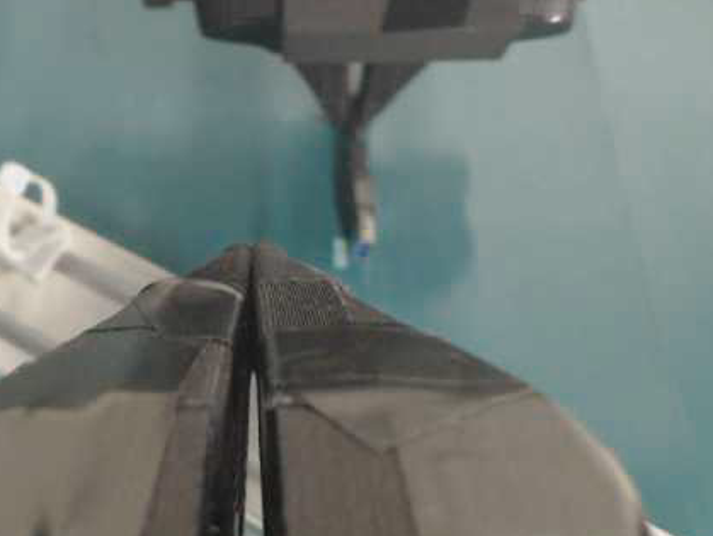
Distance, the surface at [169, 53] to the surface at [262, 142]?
Approximately 5.8 centimeters
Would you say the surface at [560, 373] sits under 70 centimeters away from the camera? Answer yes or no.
Yes
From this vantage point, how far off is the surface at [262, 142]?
Approximately 42.2 centimeters
